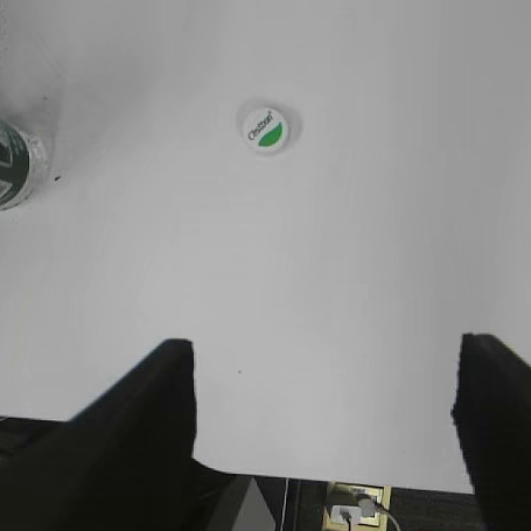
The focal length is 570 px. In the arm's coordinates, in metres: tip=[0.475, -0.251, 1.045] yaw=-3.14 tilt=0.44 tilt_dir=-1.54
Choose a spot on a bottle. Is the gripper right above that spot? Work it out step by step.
Bottle: at (1, 160)
Where the gripper would land: (325, 300)
Offset right in the picture ≈ -0.183 m
Offset up in the picture ≈ 0.083 m
Picture right, in the arm's axes = (cos(yaw), sin(yaw)) = (cos(-3.14), sin(-3.14)) = (-1.000, -0.002)
Picture up, in the arm's axes = (-sin(yaw), cos(yaw)) = (0.002, -1.000)
Move = offset right × picture right + offset up × picture up = -0.183 × (-1.000, -0.002) + 0.083 × (0.002, -1.000) = (0.183, -0.083) m
Target = tip + move = (0.475, -0.251) + (0.183, -0.083) = (0.658, -0.334) m
Distance to move = √(0.183² + (-0.083)²) = 0.201 m
Lined up (within 0.02 m)? 0.201 ≥ 0.02, so no
